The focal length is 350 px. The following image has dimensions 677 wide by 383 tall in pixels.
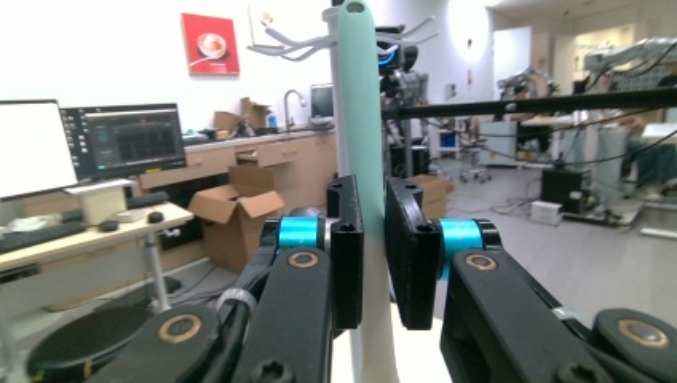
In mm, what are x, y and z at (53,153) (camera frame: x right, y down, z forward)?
(-1132, -150, 1364)

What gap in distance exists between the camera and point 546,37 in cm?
458.0

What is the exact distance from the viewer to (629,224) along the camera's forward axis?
8.381 ft

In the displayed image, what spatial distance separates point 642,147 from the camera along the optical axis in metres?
2.912

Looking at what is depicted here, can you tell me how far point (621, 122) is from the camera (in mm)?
2952

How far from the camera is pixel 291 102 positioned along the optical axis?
3.414m

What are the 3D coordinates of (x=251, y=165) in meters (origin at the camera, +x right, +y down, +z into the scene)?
(-0.666, -0.202, 2.646)

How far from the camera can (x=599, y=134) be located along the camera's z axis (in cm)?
290.2

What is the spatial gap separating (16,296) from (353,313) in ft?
6.185

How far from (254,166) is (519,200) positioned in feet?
8.394

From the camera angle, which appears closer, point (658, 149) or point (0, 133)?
point (0, 133)

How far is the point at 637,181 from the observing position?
3199mm

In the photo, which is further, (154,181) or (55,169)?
(154,181)

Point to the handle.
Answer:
(361,120)

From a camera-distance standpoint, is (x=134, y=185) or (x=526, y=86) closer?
(x=134, y=185)

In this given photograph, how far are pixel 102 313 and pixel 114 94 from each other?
6.311 ft

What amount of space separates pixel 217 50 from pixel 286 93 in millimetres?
721

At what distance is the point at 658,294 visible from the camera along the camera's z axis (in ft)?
5.545
